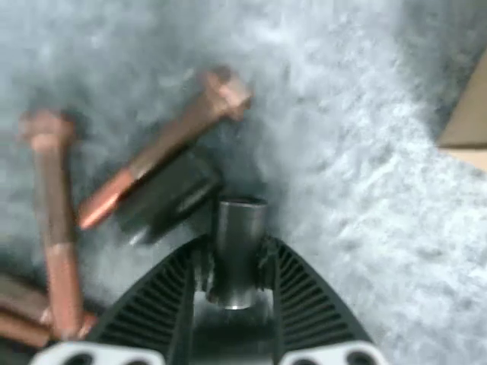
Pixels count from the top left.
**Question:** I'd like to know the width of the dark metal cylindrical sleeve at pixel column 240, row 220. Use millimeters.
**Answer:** 15 mm

